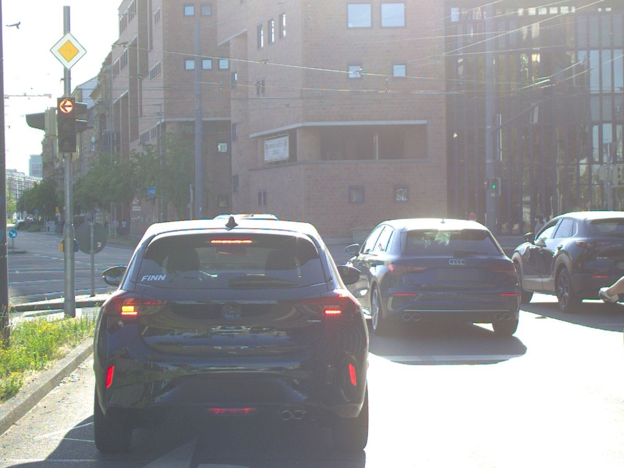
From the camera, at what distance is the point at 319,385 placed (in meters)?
8.45

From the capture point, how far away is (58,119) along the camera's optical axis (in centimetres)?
2107

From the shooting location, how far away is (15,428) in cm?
981

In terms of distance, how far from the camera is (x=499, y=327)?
56.8 ft

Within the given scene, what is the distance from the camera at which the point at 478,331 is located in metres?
18.4

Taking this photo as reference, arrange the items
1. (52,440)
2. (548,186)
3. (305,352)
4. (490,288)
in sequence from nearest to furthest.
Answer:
1. (305,352)
2. (52,440)
3. (490,288)
4. (548,186)

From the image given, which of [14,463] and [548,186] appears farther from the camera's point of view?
[548,186]

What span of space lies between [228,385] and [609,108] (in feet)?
226

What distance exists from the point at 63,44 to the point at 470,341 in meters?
7.80

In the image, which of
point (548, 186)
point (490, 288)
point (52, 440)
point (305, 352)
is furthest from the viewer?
point (548, 186)

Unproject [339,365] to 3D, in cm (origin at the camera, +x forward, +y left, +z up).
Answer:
(854, -16, -77)

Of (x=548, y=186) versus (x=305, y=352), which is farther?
(x=548, y=186)

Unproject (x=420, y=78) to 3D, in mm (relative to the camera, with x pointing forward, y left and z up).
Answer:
(77710, -5810, 8301)

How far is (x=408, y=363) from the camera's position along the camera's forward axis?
47.8 feet

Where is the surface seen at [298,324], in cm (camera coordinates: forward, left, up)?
(854, 8, -53)

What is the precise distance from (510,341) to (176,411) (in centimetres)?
935

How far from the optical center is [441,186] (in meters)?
77.8

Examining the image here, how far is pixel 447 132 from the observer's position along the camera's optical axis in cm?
7774

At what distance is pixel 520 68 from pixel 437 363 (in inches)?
2494

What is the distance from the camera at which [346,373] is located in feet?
28.0

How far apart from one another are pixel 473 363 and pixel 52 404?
16.3 ft

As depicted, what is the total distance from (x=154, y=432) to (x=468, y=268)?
26.9ft

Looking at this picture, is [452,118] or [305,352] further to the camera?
[452,118]
